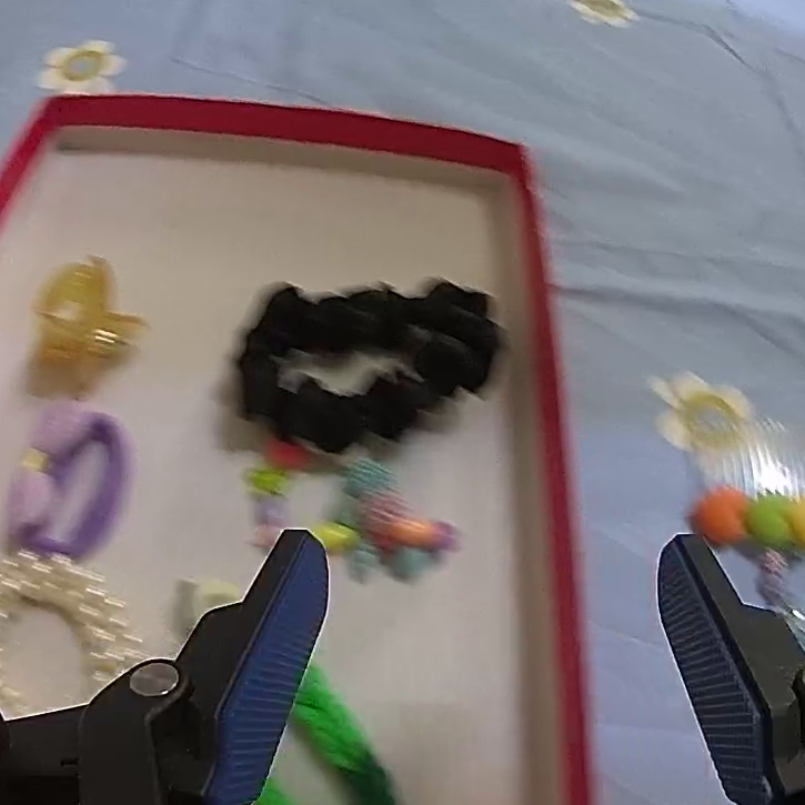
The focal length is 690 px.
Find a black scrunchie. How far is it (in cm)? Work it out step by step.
Pixel: (441, 335)
Edge pixels: (237, 371), (493, 363)
Size in the image = √((493 − 237)² + (371 − 363)²) = 256 px
Real size ≈ 8.0 cm
Depth = focal length × real size ÷ size in the image = 690 × 8.0 ÷ 256 = 21.6 cm
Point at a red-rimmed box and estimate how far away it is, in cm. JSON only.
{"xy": [205, 204], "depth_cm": 25.3}
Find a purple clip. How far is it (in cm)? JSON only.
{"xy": [70, 425], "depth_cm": 18.2}
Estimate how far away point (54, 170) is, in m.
0.244
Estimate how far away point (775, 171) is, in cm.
36.1
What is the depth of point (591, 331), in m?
0.269
